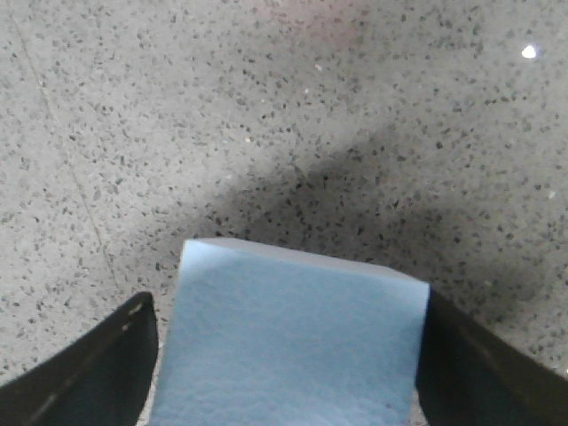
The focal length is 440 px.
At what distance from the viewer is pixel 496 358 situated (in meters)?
0.08

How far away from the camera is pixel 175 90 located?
17.5 cm

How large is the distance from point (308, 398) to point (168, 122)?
11.9 cm

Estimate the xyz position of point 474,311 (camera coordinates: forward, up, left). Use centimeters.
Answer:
(15.8, -3.9, -6.9)

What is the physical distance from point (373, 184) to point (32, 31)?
0.501 feet

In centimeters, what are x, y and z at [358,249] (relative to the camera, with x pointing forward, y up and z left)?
(16.3, -1.8, -2.9)

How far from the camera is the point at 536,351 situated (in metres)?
0.15

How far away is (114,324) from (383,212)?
4.18 inches

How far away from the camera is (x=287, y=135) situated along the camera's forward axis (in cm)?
17.0

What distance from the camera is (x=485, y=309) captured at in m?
0.16

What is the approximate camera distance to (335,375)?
0.10 meters

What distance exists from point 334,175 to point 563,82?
0.09 metres

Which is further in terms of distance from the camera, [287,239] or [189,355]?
[287,239]

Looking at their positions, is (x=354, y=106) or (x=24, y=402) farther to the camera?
(x=354, y=106)

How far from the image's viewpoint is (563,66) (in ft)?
0.54

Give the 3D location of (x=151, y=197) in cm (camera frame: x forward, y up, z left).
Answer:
(17.2, 0.2, 5.1)

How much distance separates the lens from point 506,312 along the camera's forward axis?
0.16 meters

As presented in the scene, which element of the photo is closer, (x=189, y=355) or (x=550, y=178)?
(x=189, y=355)

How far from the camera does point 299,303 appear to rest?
100 millimetres

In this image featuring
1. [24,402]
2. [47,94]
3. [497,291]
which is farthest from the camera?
[47,94]

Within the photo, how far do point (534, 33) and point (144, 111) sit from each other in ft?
0.50

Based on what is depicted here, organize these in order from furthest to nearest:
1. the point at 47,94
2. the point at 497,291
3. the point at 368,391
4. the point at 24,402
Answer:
the point at 47,94 → the point at 497,291 → the point at 368,391 → the point at 24,402

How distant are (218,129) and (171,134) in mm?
19
